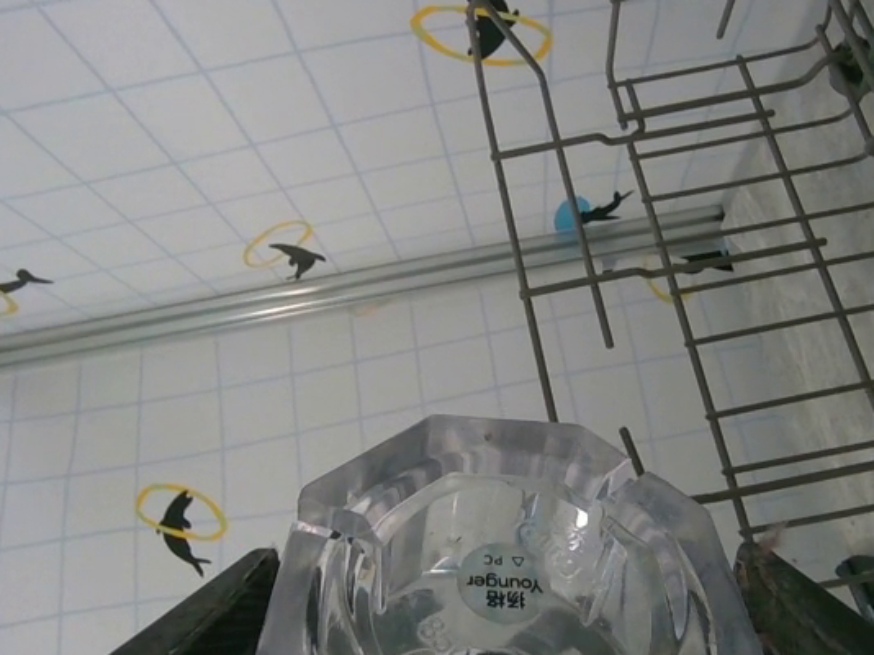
the round sticker near [500, 585] breadth ... 0.011 metres
the round sticker near [500, 585] camera range ... 0.084 metres
